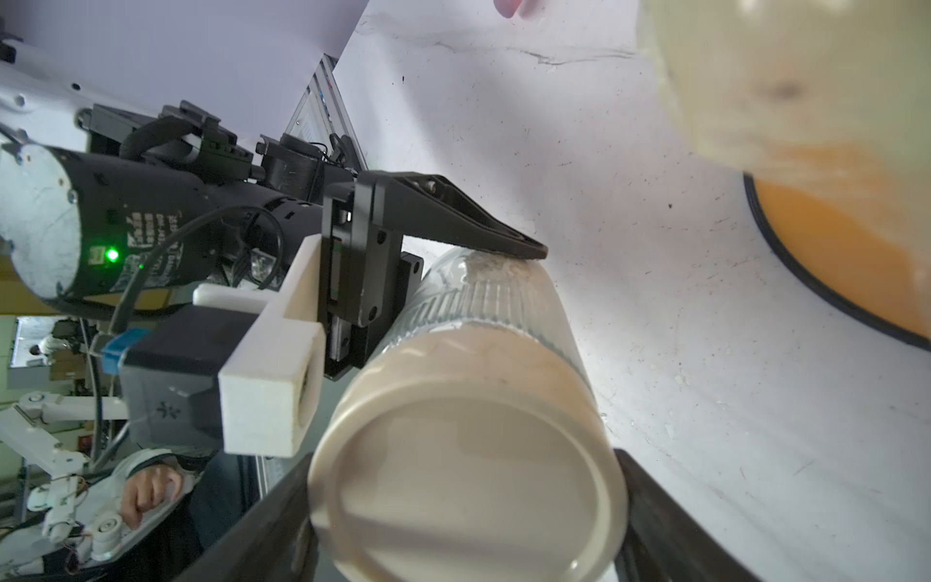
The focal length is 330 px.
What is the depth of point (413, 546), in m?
0.082
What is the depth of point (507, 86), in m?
0.355
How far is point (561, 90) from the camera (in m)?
0.314
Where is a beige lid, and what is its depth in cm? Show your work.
Position in the image: (467, 481)
Opposite edges: (315, 454), (612, 452)
Apparent span = √((612 - 315)² + (454 - 452)²) = 297 px
True span ≈ 6.6 cm
Distance = focal length · true span / apparent span = 330 · 6.6 / 297 = 7.3 cm
